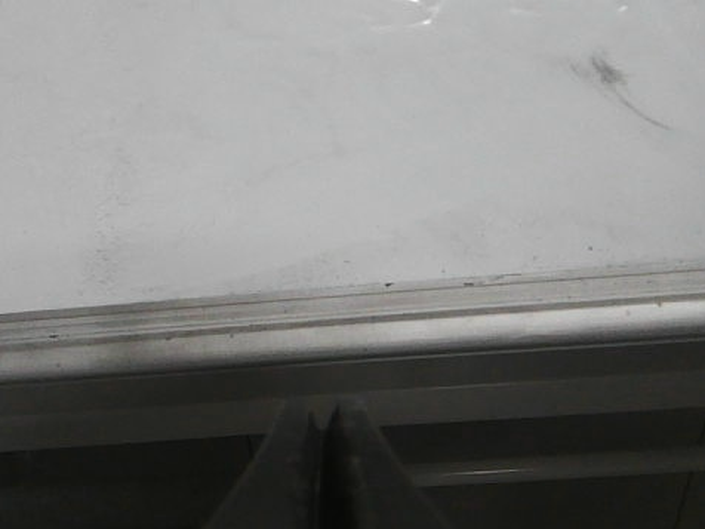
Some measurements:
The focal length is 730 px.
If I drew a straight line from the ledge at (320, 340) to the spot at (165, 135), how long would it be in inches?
About 2.9 inches.
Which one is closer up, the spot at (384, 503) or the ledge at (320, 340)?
The spot at (384, 503) is closer.
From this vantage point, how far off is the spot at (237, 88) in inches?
Approximately 8.3 inches.
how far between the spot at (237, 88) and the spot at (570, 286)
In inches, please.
Looks like 4.3 inches.
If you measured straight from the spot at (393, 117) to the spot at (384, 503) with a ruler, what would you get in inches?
roughly 5.6 inches
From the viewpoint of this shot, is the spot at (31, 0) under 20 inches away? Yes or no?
Yes.
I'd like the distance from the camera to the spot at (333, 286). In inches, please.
Roughly 8.1 inches.
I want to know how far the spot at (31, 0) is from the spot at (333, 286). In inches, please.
Roughly 4.9 inches.
